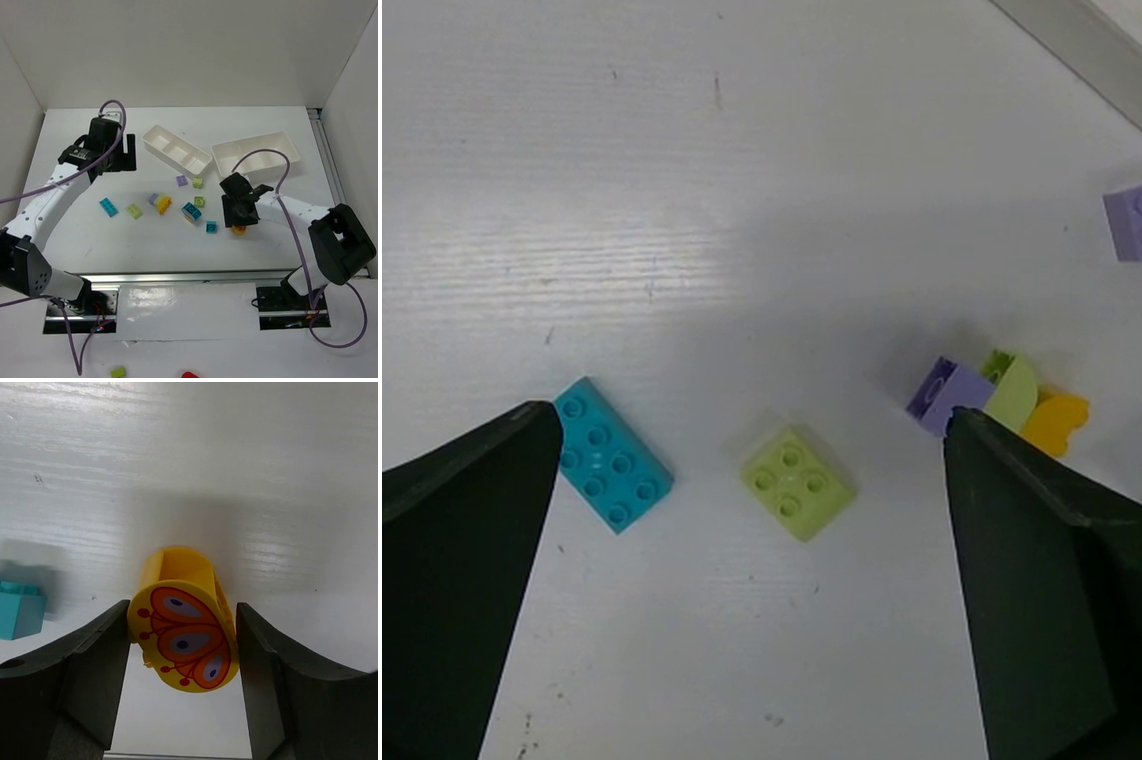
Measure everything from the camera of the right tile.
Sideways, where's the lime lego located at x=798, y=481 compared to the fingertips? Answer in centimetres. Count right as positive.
1.8

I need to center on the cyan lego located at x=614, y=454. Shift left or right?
left

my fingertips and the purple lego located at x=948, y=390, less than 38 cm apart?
yep

